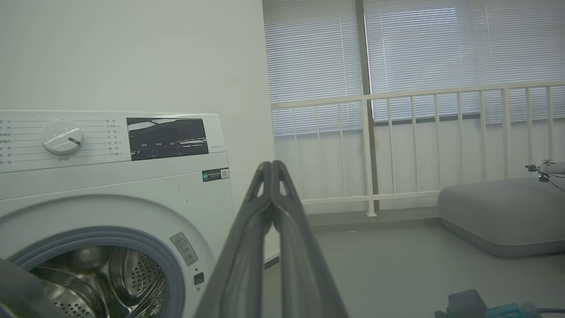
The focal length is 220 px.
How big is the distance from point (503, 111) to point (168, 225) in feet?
7.787

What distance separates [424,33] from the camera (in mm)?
1682

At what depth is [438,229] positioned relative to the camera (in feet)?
5.054

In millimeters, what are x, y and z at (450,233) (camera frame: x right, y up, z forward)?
(1168, -555, 1450)

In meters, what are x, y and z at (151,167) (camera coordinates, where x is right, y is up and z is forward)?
(-0.257, -0.028, 0.428)

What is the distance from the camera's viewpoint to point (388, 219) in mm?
1823

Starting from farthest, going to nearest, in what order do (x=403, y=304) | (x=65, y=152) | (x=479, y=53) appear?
(x=479, y=53) → (x=403, y=304) → (x=65, y=152)

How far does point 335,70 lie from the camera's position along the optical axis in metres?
1.802

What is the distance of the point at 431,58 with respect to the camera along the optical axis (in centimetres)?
169.6

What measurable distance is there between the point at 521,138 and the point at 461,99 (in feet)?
1.834

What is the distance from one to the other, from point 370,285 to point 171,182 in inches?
43.22

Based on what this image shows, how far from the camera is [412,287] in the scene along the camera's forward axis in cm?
101.8

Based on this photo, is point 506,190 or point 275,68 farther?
point 275,68

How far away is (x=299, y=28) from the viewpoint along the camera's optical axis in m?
1.806

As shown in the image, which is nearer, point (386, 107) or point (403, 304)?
point (403, 304)

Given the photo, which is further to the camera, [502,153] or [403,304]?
[502,153]

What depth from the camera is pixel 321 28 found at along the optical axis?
1.783 meters

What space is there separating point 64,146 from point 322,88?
1.733 meters

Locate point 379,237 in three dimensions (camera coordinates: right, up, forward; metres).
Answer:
(0.714, -0.606, 1.546)

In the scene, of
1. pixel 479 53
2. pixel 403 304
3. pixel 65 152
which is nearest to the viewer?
pixel 65 152

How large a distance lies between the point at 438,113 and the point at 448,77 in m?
0.294

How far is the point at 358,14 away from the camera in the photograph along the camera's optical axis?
5.673 feet

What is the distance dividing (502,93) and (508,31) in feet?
1.620
